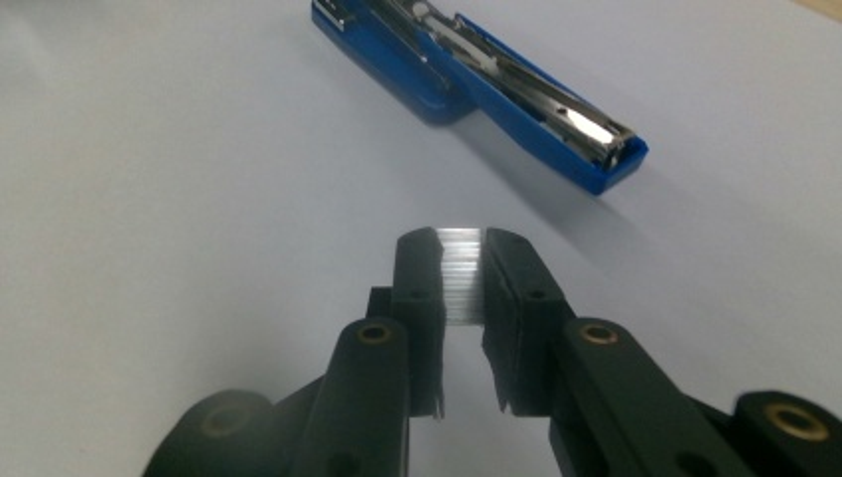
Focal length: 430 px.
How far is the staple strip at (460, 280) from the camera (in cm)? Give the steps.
True span ~ 2.2 cm
Endpoints: (459, 229), (461, 324)
Span in pixels = sqrt((461 - 459)**2 + (324 - 229)**2) = 95 px
Depth = focal length * true span / span in pixels = 430 * 2.2 / 95 = 10.0 cm
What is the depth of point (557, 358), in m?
0.069
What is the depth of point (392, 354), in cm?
6.4
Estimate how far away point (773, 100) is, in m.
0.203
